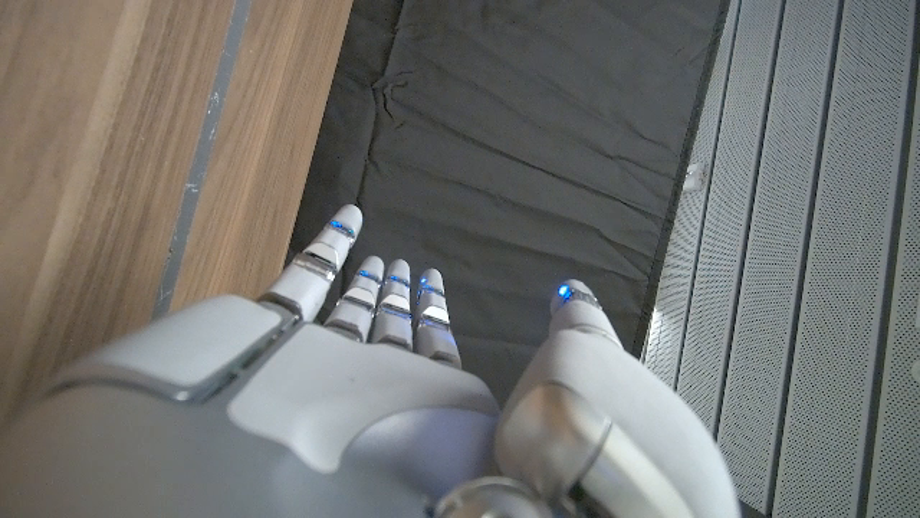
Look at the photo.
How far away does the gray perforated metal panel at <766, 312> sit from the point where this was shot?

approx. 119.4 cm

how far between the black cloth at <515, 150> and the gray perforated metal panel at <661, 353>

approx. 136.9 cm

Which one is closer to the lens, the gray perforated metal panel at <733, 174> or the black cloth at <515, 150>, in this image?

the black cloth

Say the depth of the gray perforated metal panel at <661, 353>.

approx. 155.1 cm

